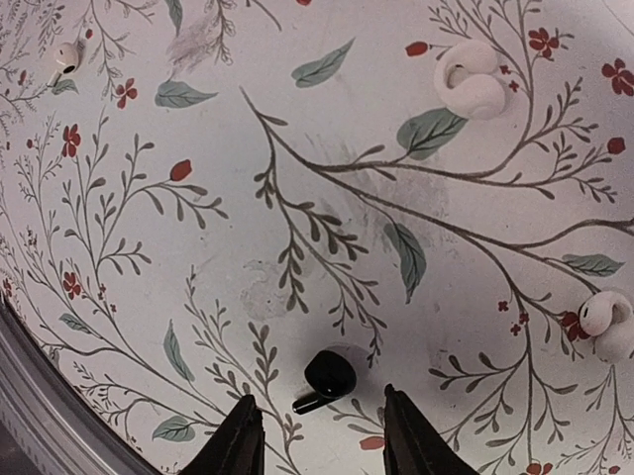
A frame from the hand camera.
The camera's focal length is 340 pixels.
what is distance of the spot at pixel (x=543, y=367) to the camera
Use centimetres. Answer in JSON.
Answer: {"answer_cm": 9.9}
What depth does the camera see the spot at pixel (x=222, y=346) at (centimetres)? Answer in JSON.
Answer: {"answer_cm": 12.7}
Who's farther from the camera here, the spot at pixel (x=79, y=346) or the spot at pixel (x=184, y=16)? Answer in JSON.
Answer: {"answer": "spot at pixel (x=79, y=346)"}
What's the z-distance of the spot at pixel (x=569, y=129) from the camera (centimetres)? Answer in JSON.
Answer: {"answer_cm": 9.2}
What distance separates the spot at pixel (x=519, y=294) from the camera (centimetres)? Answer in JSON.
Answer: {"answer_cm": 10.0}
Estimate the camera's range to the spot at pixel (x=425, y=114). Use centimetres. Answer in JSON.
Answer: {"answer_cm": 10.4}
